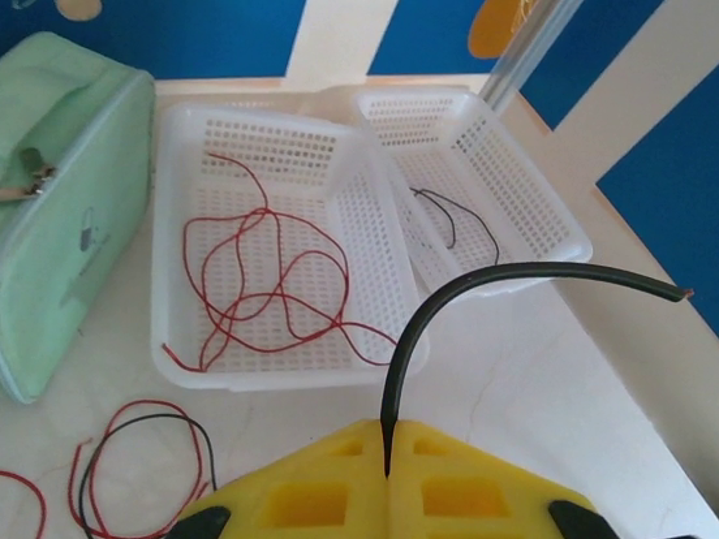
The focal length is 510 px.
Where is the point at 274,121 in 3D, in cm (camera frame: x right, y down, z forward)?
(-10.5, -18.3, 63.5)

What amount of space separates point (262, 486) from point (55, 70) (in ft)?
1.401

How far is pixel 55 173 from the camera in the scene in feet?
1.139

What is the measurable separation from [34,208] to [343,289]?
0.373 m

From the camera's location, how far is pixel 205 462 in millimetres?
496

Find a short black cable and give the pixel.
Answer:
(452, 221)

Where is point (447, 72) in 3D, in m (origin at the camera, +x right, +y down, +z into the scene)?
(0.138, -0.309, 0.790)

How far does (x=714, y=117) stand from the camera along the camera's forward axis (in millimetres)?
616

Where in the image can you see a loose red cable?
(263,274)

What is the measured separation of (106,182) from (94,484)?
0.861 ft

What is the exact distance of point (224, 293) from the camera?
58.9 cm

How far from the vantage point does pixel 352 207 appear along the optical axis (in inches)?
26.88

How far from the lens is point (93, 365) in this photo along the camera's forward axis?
1.668ft

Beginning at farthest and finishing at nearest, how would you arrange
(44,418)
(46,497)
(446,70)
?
(446,70) > (44,418) > (46,497)

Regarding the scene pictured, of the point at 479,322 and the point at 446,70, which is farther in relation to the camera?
the point at 446,70

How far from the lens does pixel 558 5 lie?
0.721 metres

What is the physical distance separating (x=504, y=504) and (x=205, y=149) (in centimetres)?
63.6

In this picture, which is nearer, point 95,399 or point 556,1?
point 95,399

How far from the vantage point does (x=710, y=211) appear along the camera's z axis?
0.643 meters
